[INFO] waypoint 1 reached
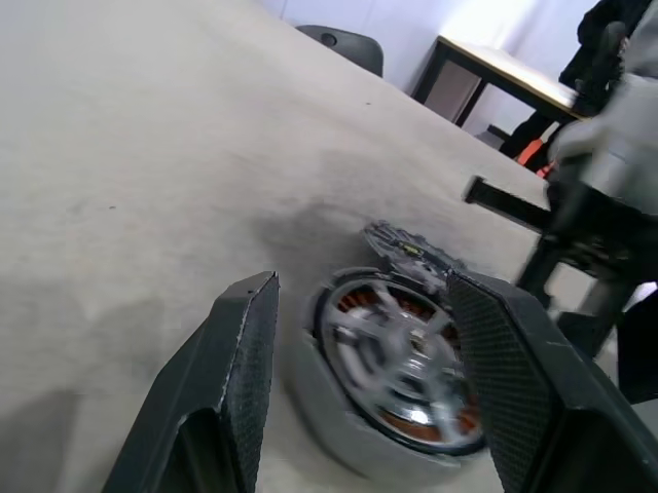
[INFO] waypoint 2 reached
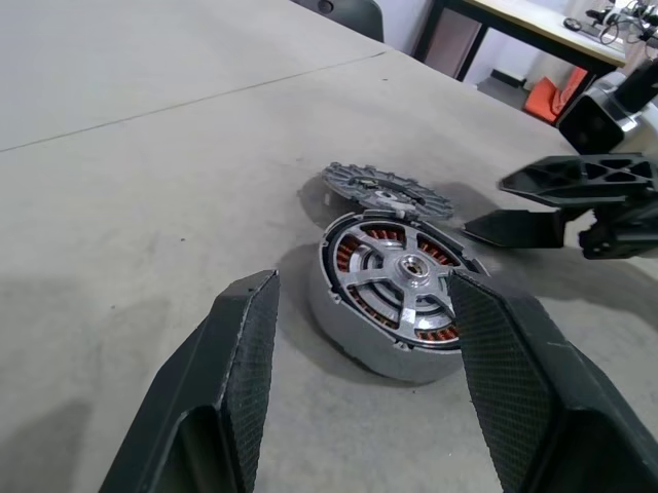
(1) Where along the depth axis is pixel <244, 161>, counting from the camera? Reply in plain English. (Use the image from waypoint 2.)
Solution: It's 236mm away.
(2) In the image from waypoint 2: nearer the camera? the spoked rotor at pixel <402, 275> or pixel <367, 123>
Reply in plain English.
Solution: The spoked rotor at pixel <402, 275> sits closer.
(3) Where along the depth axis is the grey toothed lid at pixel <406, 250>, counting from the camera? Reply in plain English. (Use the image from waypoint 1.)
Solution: The depth is 207mm.
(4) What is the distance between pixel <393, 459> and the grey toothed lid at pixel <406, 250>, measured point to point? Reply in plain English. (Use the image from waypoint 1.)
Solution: Looks like 108mm.
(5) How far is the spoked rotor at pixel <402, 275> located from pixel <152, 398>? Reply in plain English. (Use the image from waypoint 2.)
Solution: Approximately 118mm.
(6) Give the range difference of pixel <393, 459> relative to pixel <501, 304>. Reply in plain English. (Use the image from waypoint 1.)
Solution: Roughly 46mm.
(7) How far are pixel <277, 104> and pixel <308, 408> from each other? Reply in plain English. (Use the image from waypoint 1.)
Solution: Approximately 279mm.
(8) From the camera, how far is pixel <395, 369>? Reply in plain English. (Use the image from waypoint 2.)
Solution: I'd say 146mm.
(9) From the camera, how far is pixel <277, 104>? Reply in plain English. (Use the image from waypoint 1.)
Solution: Maybe 348mm.
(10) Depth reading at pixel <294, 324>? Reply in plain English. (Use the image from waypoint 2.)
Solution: Depth: 161mm.
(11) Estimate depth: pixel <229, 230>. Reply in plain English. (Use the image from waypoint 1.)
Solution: 211mm, roughly.
